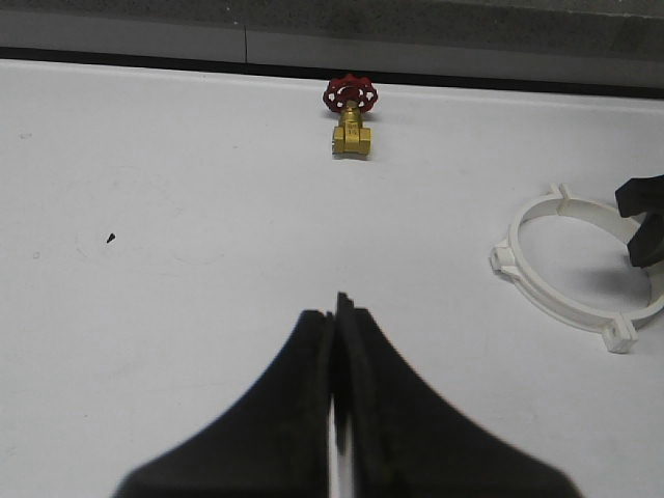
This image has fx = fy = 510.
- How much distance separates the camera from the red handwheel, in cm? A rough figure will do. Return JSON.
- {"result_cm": 48}
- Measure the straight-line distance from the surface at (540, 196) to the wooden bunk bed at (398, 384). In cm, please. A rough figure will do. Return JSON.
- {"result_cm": null}
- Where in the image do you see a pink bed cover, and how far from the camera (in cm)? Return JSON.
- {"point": null, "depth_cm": null}
